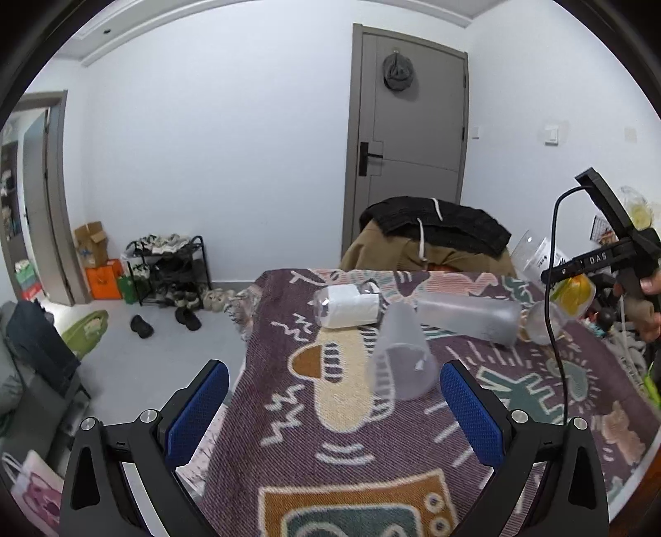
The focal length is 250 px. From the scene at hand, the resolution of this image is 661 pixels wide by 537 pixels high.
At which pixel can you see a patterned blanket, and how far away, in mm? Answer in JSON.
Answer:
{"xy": [372, 474], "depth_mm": 202}

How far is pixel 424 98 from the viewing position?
4.336ft

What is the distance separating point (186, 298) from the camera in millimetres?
1619

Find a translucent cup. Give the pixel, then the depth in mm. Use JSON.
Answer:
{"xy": [403, 357], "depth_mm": 268}

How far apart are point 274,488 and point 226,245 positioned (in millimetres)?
1790

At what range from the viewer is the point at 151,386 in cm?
104.3

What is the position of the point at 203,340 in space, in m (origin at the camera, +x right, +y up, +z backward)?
(-0.812, -0.339, -1.423)

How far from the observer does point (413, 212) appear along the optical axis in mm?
746

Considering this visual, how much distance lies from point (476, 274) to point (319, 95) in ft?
4.86

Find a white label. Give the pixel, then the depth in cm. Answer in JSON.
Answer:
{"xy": [347, 305], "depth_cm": 39.1}

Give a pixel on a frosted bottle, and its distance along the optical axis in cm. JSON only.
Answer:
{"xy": [469, 316], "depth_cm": 38.1}

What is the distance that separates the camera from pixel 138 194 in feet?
4.72

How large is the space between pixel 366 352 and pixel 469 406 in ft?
0.98

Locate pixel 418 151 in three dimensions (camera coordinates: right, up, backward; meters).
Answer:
(0.598, 0.940, -1.522)

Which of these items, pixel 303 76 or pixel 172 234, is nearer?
pixel 303 76

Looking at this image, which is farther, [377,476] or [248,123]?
[248,123]

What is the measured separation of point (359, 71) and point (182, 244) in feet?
5.48

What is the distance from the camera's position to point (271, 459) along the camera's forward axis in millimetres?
210

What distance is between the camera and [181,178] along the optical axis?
1.45m

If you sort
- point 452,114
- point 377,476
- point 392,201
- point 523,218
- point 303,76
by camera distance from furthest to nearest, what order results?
point 452,114 → point 303,76 → point 523,218 → point 392,201 → point 377,476

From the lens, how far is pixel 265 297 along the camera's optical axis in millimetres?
450
